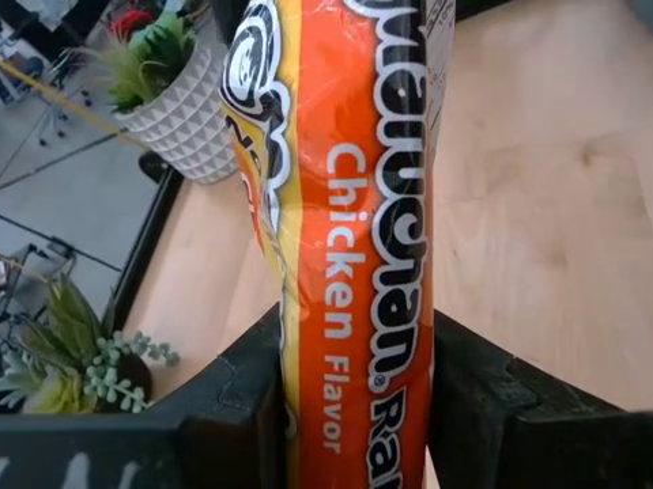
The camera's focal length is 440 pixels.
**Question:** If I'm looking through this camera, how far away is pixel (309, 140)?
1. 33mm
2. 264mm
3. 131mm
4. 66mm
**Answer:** 4.

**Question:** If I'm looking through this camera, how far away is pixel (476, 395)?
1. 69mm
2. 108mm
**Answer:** 1.

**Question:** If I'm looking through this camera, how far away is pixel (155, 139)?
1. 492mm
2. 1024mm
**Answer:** 1.

